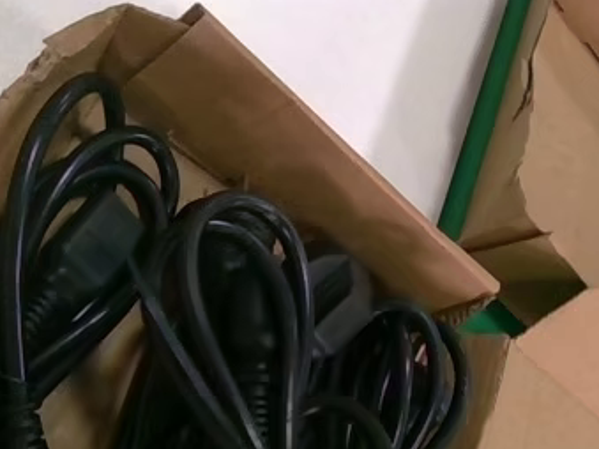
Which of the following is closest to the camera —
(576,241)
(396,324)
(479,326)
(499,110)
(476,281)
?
(396,324)

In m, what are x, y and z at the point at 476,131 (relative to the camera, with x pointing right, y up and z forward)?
(0.103, 0.054, 0.408)

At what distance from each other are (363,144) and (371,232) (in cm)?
7.6

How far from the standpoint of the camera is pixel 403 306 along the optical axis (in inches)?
10.42

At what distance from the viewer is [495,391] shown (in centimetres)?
29.4

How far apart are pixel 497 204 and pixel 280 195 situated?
120 millimetres

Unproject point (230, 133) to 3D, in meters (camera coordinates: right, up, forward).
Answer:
(-0.026, 0.034, 0.259)

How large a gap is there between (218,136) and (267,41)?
0.082m

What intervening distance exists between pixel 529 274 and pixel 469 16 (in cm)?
17.9

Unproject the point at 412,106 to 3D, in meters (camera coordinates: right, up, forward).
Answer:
(0.061, 0.064, 0.380)

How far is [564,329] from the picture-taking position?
31.8cm

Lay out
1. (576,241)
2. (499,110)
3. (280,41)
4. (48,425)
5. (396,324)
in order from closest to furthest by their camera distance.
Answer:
1. (48,425)
2. (396,324)
3. (280,41)
4. (499,110)
5. (576,241)

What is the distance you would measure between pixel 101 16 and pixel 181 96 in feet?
0.142

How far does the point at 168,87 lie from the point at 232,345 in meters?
0.106

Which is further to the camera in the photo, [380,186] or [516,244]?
[516,244]

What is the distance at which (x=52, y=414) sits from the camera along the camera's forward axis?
221 mm

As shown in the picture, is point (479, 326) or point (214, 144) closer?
point (214, 144)

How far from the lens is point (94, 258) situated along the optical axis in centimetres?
22.0

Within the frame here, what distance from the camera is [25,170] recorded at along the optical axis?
19.6 centimetres

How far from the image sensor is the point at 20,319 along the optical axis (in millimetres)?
193

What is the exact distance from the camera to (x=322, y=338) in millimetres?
247

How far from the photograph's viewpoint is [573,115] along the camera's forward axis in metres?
0.479

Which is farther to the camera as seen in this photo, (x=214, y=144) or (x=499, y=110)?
(x=499, y=110)
